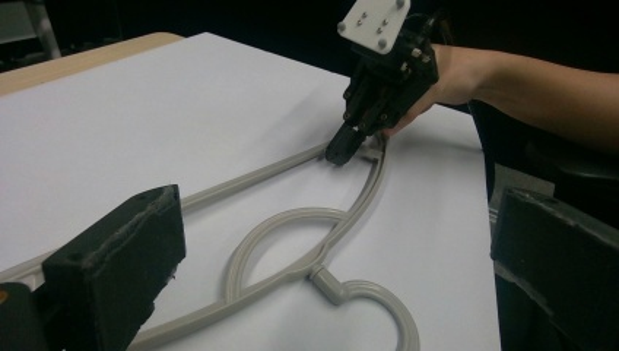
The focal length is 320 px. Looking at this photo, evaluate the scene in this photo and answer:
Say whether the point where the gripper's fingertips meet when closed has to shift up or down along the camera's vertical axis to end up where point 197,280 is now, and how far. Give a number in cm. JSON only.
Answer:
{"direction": "down", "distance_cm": 6.3}

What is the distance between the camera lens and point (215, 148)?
1.073ft

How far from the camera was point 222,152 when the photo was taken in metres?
0.323

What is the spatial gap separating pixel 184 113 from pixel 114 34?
232.5cm

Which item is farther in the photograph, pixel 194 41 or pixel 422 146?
pixel 194 41

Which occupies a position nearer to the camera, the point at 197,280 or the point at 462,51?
the point at 197,280

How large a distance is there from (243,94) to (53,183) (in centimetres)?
23.8

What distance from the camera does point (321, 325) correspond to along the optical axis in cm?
20.6

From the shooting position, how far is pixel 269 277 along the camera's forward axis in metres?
0.223

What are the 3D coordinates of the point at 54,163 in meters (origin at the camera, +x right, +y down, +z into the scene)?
(-0.221, -0.011, 0.273)

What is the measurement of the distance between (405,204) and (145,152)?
0.841ft

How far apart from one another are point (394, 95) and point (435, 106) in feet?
0.790

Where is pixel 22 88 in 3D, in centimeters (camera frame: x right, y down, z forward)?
(-34.7, -10.5, 38.0)

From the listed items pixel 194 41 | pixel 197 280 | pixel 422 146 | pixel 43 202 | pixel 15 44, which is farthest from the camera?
pixel 15 44

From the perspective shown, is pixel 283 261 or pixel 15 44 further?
pixel 15 44

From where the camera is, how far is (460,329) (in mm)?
219

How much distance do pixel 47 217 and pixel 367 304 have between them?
24.1 cm

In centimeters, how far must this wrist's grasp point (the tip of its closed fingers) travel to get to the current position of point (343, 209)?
18.0

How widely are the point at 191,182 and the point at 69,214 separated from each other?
0.302 ft

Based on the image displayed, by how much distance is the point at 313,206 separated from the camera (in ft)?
0.946

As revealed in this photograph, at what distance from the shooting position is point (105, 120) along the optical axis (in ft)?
1.085

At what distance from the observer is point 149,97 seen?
1.245ft

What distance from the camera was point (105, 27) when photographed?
208.3cm

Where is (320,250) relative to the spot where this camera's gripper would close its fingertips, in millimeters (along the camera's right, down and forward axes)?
(-1, 51, 136)

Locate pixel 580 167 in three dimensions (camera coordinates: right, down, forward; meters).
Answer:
(0.291, -0.009, 0.338)

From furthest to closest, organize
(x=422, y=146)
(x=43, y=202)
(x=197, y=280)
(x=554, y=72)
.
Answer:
(x=422, y=146), (x=554, y=72), (x=43, y=202), (x=197, y=280)

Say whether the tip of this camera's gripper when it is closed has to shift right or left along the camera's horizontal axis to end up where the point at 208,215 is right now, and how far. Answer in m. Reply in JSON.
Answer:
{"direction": "left", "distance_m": 0.093}
